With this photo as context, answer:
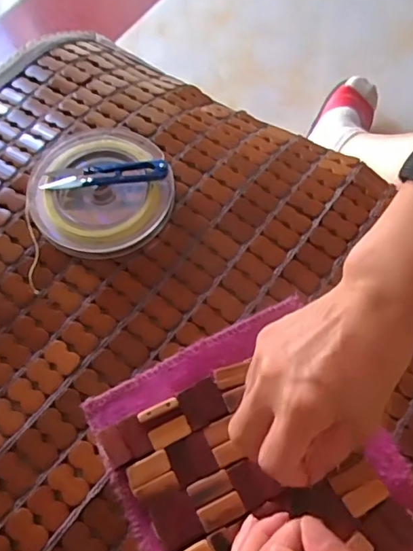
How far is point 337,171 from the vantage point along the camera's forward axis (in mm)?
448

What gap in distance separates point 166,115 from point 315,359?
0.29 metres

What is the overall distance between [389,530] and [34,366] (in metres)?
0.26

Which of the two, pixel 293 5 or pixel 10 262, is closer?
pixel 10 262

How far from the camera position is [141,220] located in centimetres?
40.2

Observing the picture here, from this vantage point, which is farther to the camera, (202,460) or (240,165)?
(240,165)

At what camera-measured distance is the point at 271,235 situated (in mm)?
413

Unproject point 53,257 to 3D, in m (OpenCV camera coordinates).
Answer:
(-0.121, -0.014, 0.403)

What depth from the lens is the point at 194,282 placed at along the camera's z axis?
0.40 metres

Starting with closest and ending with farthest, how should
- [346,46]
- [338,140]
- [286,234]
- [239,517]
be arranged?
[239,517], [286,234], [338,140], [346,46]

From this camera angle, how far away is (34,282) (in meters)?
0.39

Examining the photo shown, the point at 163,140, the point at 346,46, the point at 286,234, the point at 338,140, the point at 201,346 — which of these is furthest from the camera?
the point at 346,46

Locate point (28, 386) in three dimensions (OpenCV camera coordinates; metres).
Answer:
(-0.127, 0.079, 0.365)

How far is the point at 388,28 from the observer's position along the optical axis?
0.98 m

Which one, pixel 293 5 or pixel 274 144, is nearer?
pixel 274 144

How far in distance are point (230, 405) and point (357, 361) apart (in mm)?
113

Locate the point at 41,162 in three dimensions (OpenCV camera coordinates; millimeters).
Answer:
(-142, -97, 437)

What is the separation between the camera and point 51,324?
1.257ft

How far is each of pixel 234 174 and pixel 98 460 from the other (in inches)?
9.76

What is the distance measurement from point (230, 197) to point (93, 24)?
911mm

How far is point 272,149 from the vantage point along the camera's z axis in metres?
0.46

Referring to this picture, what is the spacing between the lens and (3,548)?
31.5 cm

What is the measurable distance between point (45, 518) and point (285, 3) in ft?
3.34
